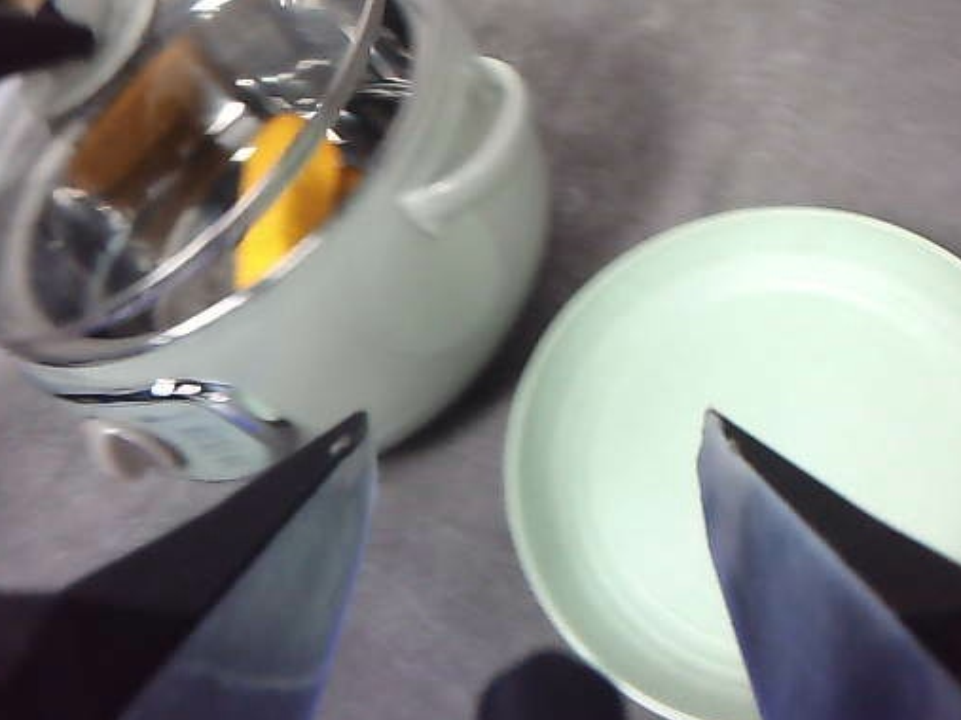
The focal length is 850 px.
With respect to the steamer near (448, 288), what is the relative position of the lid near (163, 101) along the camera's left/right, up/down and forward/back axes? Give it in centimeters. left by 14.7, then up by 9.0, then forward by 7.8
In relation to the plate near (810, 423), is the steamer right or left in the image? left
Picture the gripper moving 28 cm forward the way it points: would its fingertips end up past the plate near (810, 423)? Yes.
Does the steamer need to move down or up in the image so that it reaches the plate near (810, 423)? down
